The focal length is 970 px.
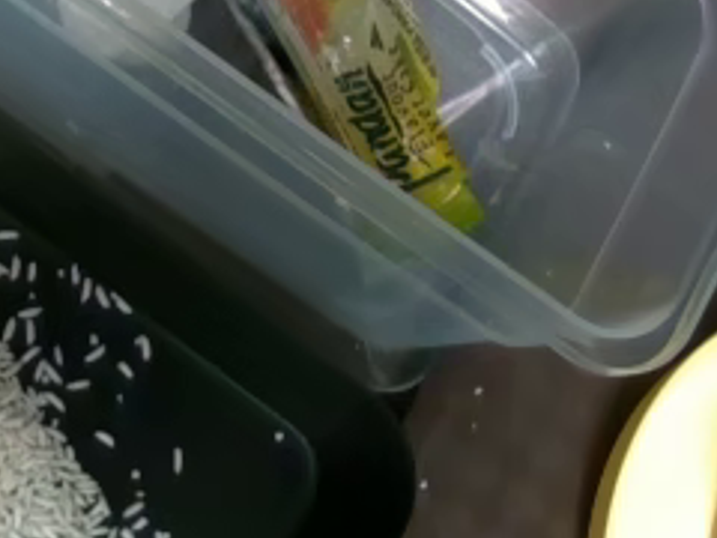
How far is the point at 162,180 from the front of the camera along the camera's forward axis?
0.24 meters

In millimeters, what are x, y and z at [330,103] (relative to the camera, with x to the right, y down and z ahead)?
(-9, -47, 283)

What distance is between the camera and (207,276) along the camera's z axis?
254 mm

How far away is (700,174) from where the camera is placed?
24.1 cm

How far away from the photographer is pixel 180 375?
0.27 m

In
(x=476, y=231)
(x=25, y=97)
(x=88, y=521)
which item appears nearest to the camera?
(x=25, y=97)

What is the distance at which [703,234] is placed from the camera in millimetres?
224

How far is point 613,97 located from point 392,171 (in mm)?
69

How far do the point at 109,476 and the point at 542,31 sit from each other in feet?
0.65

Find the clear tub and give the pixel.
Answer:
[712,73]

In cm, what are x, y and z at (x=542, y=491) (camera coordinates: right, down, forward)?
(5.4, 6.8, 31.0)

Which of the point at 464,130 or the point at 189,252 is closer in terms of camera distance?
the point at 189,252

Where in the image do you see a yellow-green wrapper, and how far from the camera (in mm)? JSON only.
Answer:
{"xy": [339, 13], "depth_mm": 283}

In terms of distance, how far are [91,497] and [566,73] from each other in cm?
20.1

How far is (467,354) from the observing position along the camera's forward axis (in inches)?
12.13

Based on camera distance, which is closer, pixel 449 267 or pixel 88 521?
pixel 449 267

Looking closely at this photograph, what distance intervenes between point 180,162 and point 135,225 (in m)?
0.03

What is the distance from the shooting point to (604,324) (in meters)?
0.21

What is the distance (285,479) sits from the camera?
0.905 ft
